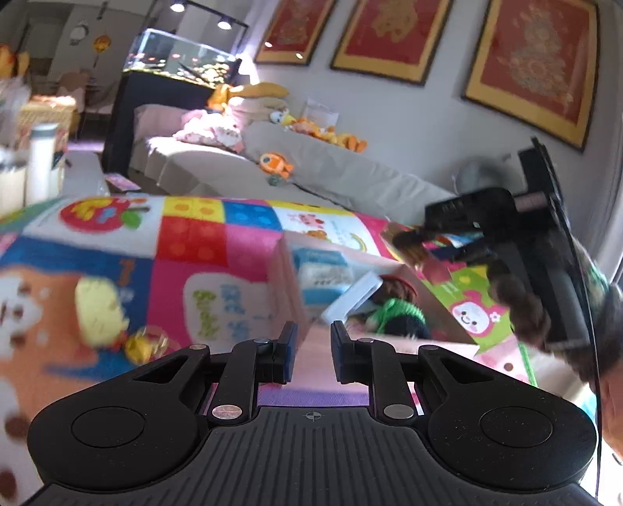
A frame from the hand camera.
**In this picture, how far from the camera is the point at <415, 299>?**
Roughly 30.5 cm from the viewpoint.

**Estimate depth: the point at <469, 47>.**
Roughly 105.4 cm from the viewpoint.

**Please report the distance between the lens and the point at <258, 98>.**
Looks like 173.6 cm.

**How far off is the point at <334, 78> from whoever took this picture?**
I'd estimate 160.4 cm.

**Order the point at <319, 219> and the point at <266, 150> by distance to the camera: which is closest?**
That would be the point at <319, 219>.

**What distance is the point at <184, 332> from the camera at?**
Maybe 23.2 cm.

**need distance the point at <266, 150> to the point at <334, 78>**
Somewhere around 64.4 cm.

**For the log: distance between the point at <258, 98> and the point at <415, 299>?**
They're about 187.6 cm apart.

